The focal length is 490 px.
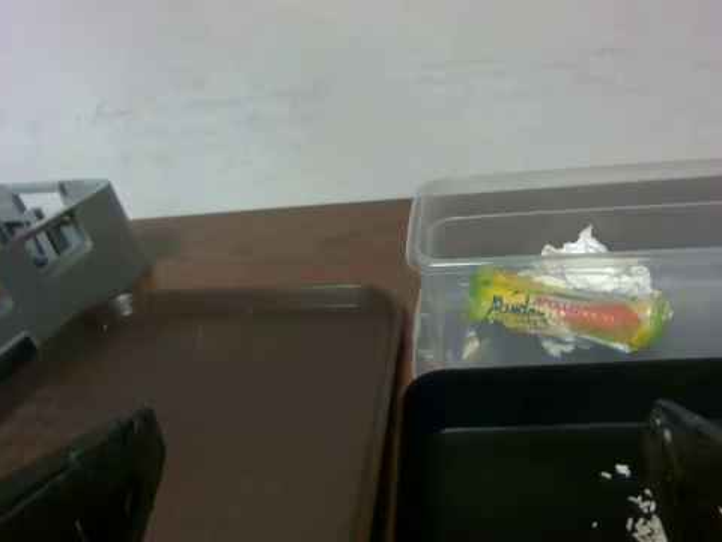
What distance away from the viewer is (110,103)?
0.603m

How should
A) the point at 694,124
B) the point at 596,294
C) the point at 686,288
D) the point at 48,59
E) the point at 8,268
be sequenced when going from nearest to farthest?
the point at 596,294, the point at 686,288, the point at 8,268, the point at 694,124, the point at 48,59

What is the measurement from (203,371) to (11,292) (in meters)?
0.167

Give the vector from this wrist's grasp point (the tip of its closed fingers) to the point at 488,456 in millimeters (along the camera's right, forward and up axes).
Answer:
(67, 179, -71)

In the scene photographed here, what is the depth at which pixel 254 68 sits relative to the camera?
557mm

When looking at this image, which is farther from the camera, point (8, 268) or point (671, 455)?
point (8, 268)

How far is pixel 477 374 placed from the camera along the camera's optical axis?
0.279 metres

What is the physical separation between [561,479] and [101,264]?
0.441m

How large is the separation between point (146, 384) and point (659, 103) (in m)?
0.577

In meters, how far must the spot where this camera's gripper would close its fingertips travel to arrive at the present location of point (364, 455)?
0.209

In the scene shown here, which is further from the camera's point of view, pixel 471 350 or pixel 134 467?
pixel 471 350

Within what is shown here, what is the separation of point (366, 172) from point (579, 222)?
0.987 feet

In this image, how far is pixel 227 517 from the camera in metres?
0.270

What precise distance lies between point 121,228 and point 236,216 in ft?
0.508

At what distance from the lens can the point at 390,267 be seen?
471 mm

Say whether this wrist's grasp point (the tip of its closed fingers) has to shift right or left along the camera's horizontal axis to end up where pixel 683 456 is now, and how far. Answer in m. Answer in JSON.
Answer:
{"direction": "right", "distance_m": 0.047}

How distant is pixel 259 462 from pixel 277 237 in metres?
0.314

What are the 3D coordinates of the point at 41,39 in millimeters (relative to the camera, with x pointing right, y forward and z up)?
(-364, 576, 264)

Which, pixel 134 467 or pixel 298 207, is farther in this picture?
pixel 298 207

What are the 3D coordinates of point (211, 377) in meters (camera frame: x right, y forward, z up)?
(-0.110, 0.369, -0.078)

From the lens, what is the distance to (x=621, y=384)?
0.878ft

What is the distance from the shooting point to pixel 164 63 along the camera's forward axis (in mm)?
569

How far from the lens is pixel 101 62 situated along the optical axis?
1.899 ft

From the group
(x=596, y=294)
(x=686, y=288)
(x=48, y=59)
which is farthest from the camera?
(x=48, y=59)

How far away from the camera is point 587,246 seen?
0.354 m

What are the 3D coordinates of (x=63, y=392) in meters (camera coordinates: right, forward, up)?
(-0.222, 0.378, -0.091)

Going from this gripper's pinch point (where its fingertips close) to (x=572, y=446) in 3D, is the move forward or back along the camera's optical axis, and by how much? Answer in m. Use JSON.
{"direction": "forward", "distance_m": 0.174}
